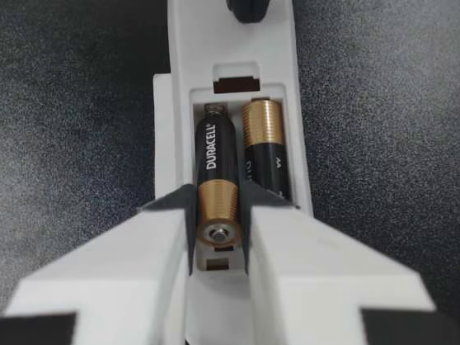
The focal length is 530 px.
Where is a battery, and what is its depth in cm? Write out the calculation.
Pixel: (265, 156)
Edges: (245, 152), (285, 147)
Size in the image = √((285 - 245)² + (152 - 147)²) = 40 px
Real size ≈ 1.3 cm
Depth = focal length × real size / size in the image = 530 × 1.3 / 40 = 17.2 cm
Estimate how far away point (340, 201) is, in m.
0.191
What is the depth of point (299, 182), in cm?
16.8
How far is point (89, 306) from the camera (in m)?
0.064
